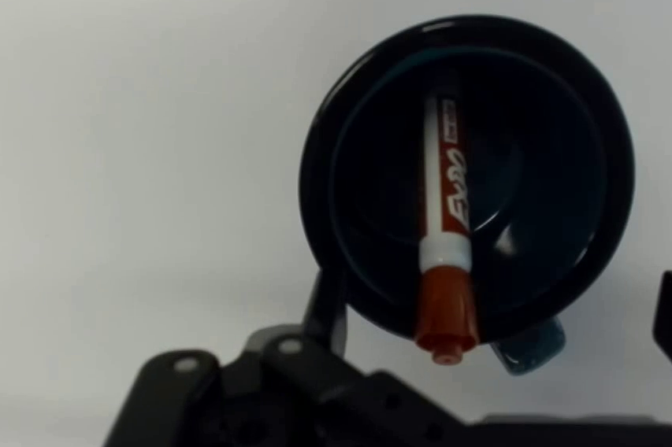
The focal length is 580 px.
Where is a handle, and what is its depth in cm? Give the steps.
Location: (532, 349)
Edge pixels: (501, 362), (565, 334)
Size in pixels = √((565 − 501)² + (362 − 334)²) = 70 px
Physical size ≈ 2.5 cm
Distance = focal length × physical size / size in pixels = 580 × 2.5 / 70 = 20.7 cm
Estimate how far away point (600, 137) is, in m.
0.175
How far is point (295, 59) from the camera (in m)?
0.247
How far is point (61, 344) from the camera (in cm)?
26.7
